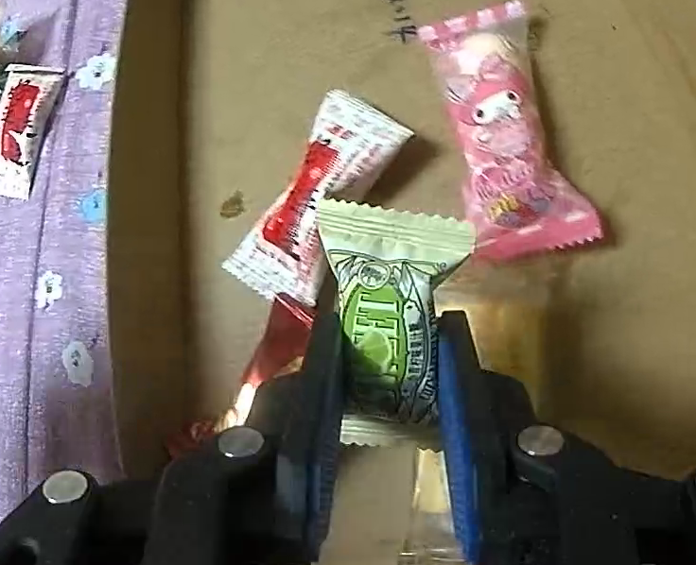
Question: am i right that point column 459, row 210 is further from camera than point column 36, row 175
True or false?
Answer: False.

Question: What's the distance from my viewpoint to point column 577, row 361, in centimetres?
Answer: That's 16.7 centimeters.

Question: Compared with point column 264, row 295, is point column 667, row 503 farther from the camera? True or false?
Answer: False.

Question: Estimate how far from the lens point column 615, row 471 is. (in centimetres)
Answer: It's about 7.4 centimeters away.

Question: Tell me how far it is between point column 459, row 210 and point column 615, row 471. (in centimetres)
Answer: Around 12.6 centimeters.

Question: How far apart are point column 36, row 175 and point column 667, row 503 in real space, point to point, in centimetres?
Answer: The distance is about 29.5 centimeters.

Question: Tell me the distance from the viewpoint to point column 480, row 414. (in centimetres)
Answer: Approximately 8.9 centimeters.

